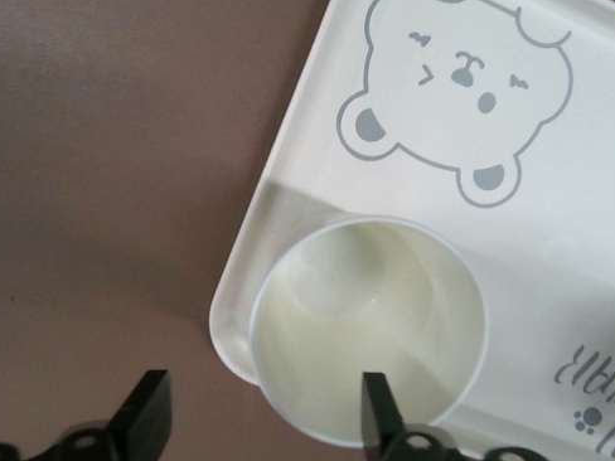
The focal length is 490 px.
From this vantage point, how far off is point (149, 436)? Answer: ~13.5 cm.
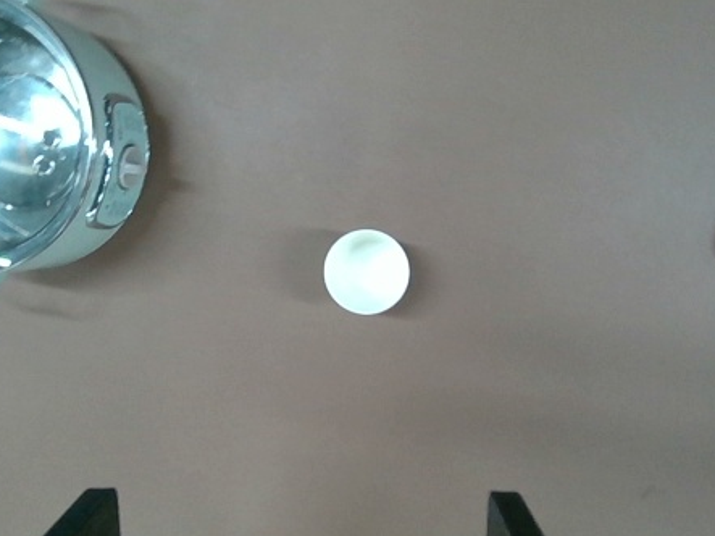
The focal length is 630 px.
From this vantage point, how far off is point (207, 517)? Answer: ~68.7 cm.
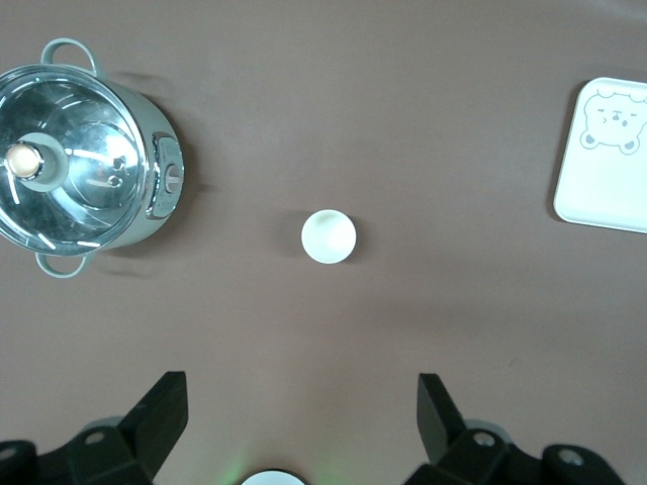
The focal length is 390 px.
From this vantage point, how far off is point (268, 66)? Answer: ~60.4 cm.
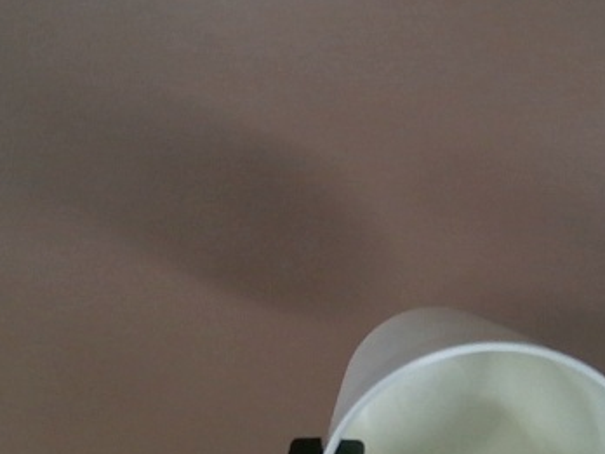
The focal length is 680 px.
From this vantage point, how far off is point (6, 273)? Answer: ~35.4 cm.
